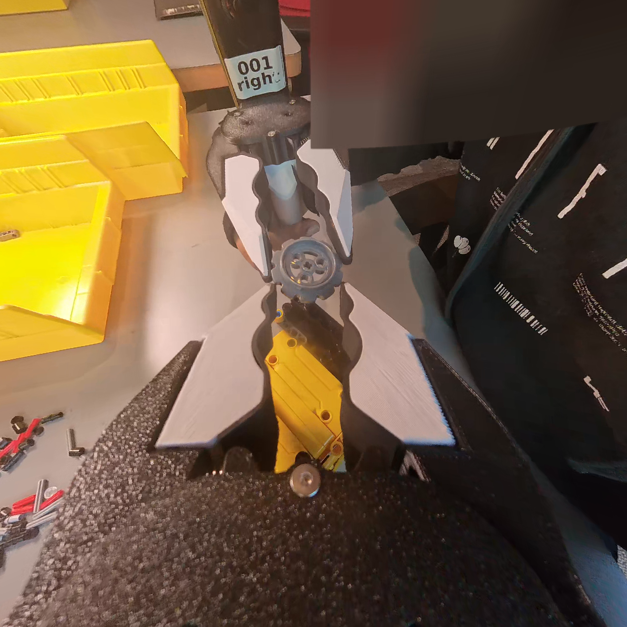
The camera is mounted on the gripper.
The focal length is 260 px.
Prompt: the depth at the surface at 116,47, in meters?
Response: 0.375 m

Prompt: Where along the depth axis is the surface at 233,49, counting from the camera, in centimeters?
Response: 17.1 cm

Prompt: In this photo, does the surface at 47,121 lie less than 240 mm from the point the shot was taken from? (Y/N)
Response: N

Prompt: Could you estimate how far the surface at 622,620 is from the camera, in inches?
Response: 7.4 in

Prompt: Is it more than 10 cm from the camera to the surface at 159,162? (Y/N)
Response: Y

